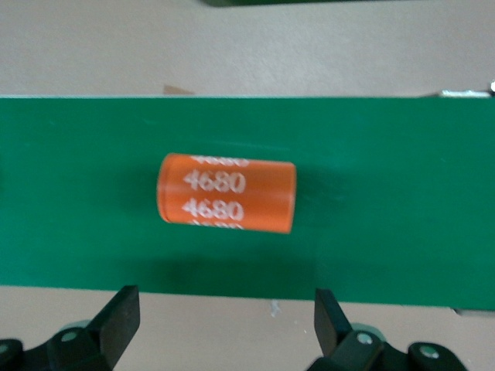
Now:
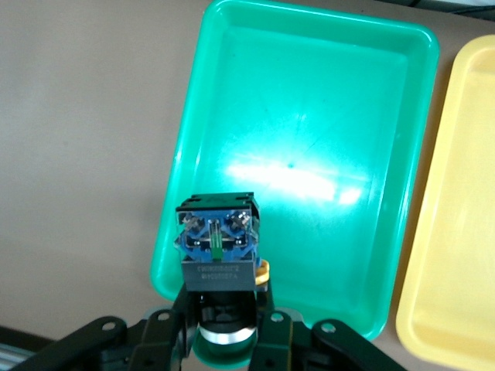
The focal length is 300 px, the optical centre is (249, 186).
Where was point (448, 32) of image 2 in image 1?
out of view
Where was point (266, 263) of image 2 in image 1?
moved
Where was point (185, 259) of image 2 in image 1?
moved
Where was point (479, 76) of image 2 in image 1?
out of view
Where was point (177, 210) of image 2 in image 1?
moved
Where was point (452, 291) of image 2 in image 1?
out of view
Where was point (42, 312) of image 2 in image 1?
[57, 81]
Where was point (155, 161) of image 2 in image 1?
out of view
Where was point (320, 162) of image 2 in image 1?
out of view
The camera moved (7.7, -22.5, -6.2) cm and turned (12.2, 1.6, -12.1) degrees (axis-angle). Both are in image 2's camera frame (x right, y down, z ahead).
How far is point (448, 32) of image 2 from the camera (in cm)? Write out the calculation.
In image 1: out of view, so can't triangulate
Depth by eye ≈ 33.0 cm
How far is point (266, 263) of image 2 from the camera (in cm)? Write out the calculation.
In image 1: it moved, so can't triangulate
Depth by eye ≈ 14.9 cm
